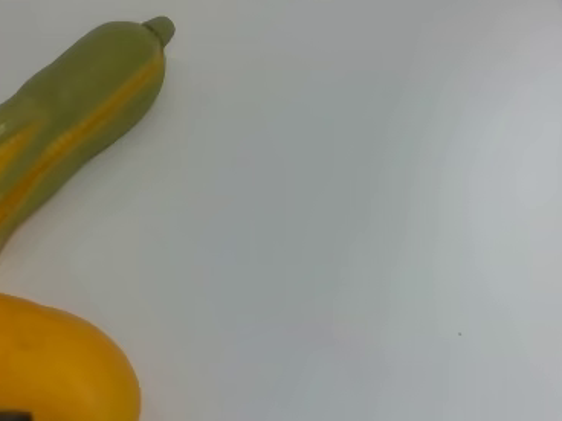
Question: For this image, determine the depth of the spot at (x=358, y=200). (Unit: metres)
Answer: Depth: 0.477 metres.

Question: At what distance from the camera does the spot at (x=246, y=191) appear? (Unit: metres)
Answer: Roughly 0.480 metres from the viewpoint.

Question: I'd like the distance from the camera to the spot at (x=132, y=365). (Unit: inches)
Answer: About 16.4 inches.

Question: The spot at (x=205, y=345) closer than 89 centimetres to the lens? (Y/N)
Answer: Y

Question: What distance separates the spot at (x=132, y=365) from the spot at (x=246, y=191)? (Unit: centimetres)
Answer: Close to 11.2 centimetres.

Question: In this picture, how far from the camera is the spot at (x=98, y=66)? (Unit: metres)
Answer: Roughly 0.467 metres.

